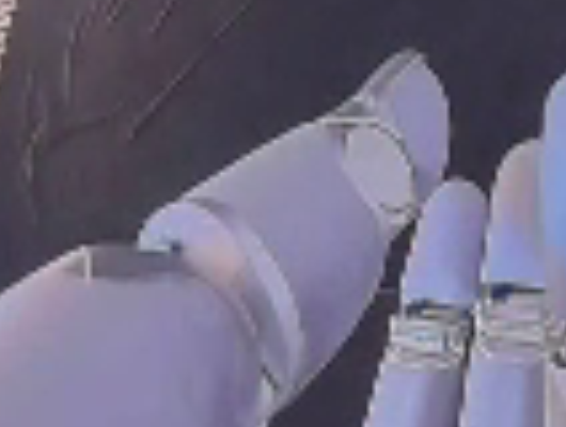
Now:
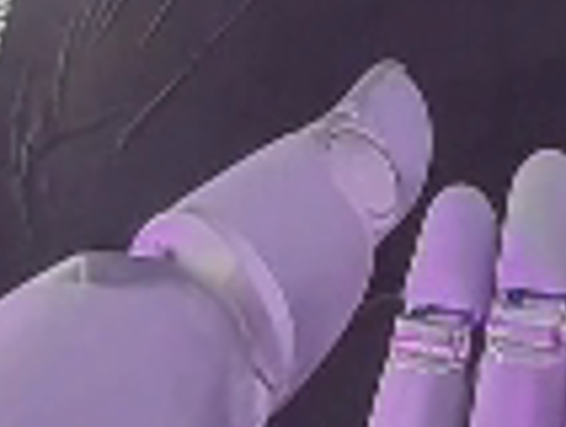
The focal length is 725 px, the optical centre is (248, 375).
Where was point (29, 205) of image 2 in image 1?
[37, 201]
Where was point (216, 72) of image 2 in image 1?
[224, 63]
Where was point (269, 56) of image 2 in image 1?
[278, 46]
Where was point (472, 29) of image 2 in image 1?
[483, 16]
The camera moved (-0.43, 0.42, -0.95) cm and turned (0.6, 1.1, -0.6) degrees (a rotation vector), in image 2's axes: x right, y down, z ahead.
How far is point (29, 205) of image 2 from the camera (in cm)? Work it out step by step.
Match in image 1: (37, 201)
Lens distortion: too large to triangulate
Depth by eye ~ 112.7 cm
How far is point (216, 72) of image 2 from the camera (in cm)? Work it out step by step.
Match in image 1: (224, 63)
Lens distortion: too large to triangulate
Depth by eye ~ 101.9 cm
